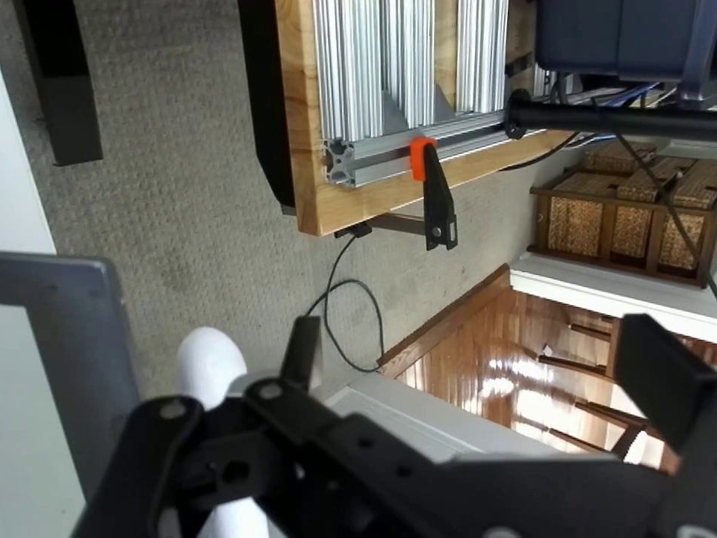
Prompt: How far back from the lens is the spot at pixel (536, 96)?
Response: 0.67 m.

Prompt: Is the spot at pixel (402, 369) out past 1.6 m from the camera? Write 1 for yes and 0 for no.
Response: 1

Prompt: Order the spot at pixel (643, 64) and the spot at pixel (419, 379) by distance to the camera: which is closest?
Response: The spot at pixel (643, 64).

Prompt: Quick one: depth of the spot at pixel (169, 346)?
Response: 1.24 m.

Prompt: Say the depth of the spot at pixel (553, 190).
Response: 2.53 m.

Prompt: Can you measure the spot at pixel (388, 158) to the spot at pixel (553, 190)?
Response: 2.24 m.

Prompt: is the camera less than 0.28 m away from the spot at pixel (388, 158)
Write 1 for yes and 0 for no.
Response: 0

